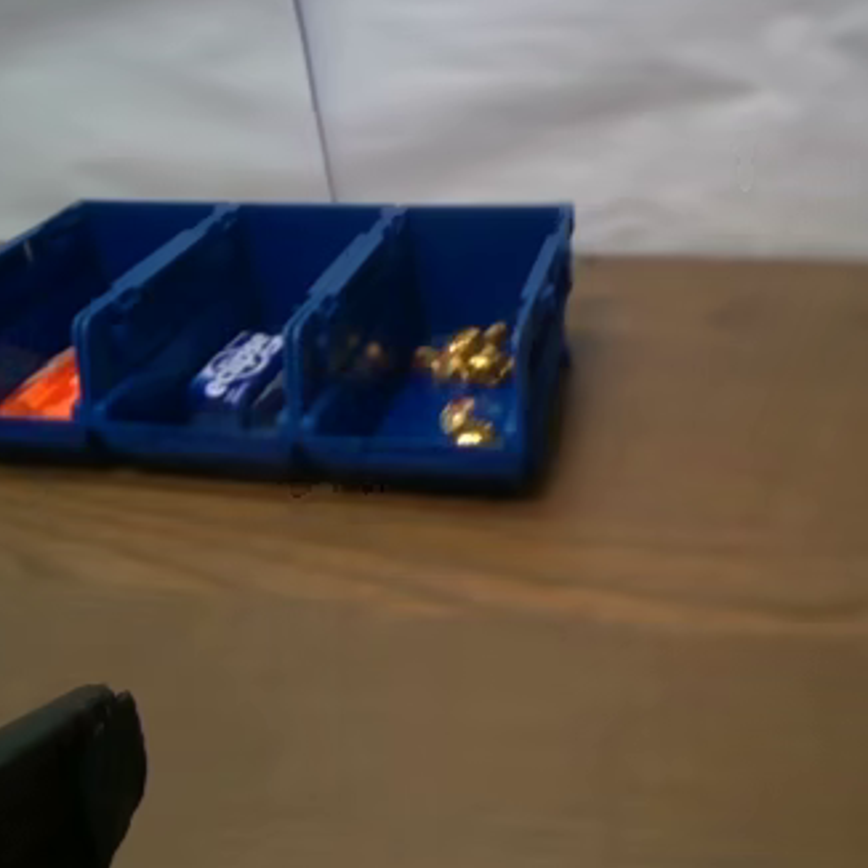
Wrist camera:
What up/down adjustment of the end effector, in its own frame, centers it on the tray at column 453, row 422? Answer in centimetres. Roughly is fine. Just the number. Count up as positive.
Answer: -12
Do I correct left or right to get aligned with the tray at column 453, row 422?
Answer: left
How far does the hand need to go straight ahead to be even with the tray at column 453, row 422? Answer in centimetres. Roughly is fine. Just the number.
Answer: 30
